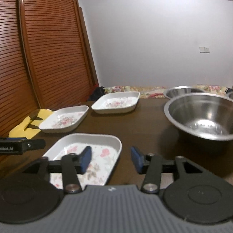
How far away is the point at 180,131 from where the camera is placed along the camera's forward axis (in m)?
0.184

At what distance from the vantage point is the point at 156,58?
1.848 m

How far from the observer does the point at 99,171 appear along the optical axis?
19.1 cm

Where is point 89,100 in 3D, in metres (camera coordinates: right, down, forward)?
(-0.261, -0.155, 1.237)

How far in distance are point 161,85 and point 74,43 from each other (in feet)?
4.819

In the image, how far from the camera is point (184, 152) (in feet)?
0.633

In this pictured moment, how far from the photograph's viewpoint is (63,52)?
38.82 inches

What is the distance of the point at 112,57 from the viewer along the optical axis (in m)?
2.104

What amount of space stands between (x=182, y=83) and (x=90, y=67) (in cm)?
143.4

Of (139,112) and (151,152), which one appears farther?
(139,112)

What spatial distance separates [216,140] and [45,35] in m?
1.137

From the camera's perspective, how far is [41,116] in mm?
697

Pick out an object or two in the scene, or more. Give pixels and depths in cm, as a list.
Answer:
- large stainless steel bowl (208, 116): 23.8 cm

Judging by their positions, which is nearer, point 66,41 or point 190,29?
point 66,41

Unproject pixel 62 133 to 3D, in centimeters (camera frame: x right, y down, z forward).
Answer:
(-14.2, 4.5, 33.0)

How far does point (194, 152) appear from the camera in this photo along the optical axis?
18.5 cm

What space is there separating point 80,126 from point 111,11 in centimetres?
222.5

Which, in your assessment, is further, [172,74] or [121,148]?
[172,74]
